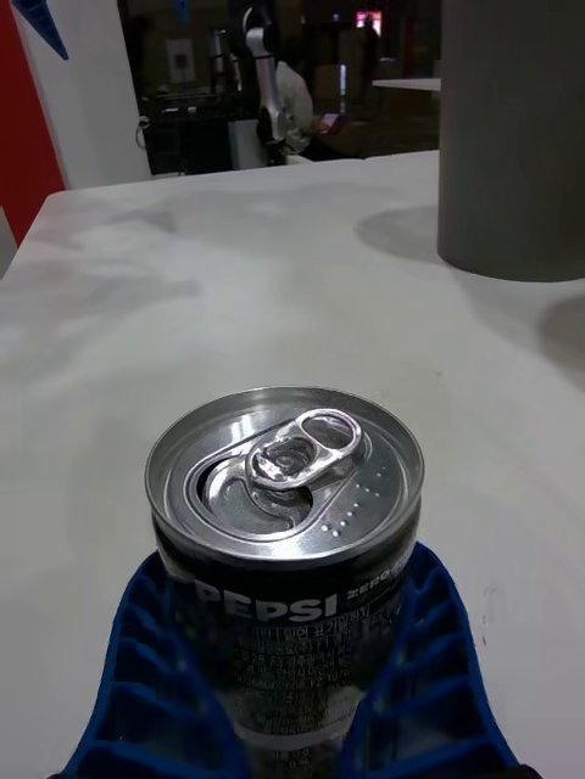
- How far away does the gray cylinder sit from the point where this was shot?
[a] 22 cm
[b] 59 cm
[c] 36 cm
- c
